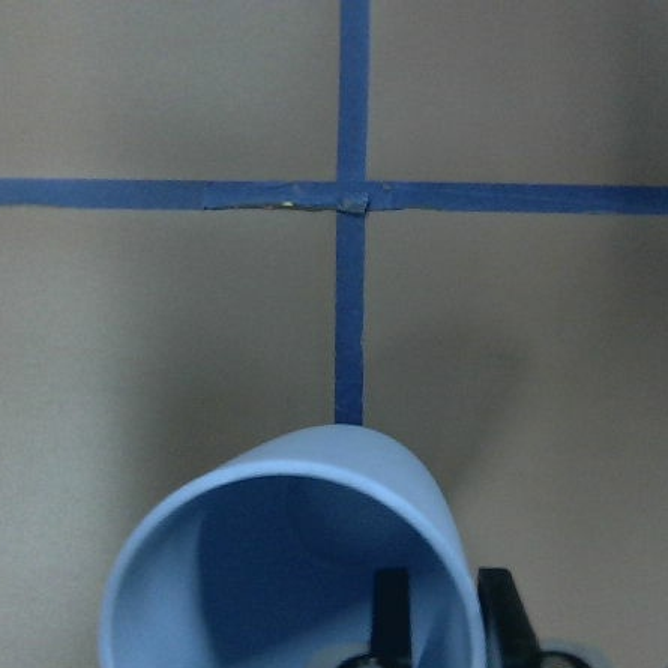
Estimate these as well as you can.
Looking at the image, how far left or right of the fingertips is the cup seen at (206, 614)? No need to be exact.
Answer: Around 0.06 meters left.
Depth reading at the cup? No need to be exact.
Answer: About 0.19 meters from the camera.
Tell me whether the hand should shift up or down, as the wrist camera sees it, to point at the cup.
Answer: It's down.
